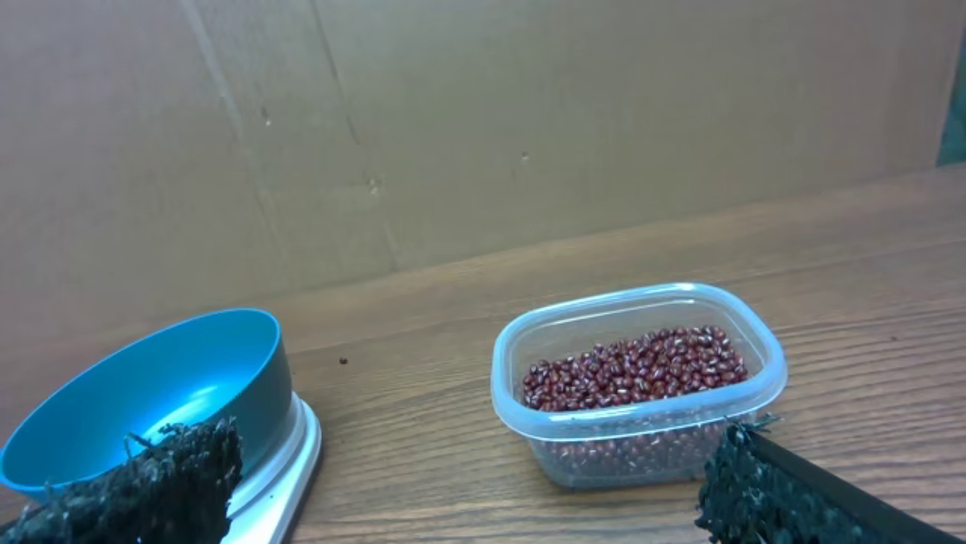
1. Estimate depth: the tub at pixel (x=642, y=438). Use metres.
~0.250m
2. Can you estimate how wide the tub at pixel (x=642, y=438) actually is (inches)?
~6.0in
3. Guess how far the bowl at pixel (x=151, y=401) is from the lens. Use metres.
~0.374m
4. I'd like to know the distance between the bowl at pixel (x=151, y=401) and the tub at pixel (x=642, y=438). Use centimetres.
~35.8cm
